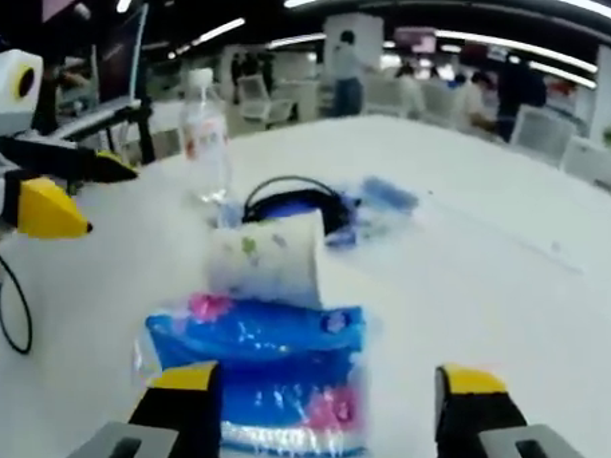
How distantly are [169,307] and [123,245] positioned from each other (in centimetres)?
14.0

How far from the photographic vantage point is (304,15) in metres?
4.380

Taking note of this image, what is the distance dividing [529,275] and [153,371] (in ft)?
1.113

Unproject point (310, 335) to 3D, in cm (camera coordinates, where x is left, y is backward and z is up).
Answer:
(-0.2, -17.5, -6.9)

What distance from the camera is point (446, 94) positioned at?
216.0cm

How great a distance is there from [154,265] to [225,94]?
18.316 feet

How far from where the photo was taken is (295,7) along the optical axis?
4298 millimetres

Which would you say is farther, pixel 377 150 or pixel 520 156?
pixel 520 156

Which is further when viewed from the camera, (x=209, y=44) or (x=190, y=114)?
(x=209, y=44)

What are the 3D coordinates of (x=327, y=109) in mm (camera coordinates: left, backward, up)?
(-297, -3840, 1734)

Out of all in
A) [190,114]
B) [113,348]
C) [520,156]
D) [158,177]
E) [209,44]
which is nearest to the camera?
[113,348]

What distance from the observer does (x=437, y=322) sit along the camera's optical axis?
7.30 inches

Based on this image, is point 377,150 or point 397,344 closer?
point 397,344

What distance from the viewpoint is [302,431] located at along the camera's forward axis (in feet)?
0.394

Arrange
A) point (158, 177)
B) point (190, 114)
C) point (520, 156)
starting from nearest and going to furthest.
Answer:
point (190, 114) < point (158, 177) < point (520, 156)

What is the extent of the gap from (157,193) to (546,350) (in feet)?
1.720

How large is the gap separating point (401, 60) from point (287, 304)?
3650 mm

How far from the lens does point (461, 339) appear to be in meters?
0.169

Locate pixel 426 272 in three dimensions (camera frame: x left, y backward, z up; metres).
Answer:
(-0.107, -0.234, -0.038)

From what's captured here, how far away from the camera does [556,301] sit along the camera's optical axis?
0.596ft

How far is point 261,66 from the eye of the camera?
489.0cm

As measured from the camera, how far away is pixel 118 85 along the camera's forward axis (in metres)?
0.492

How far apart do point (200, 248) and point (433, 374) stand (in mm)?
239
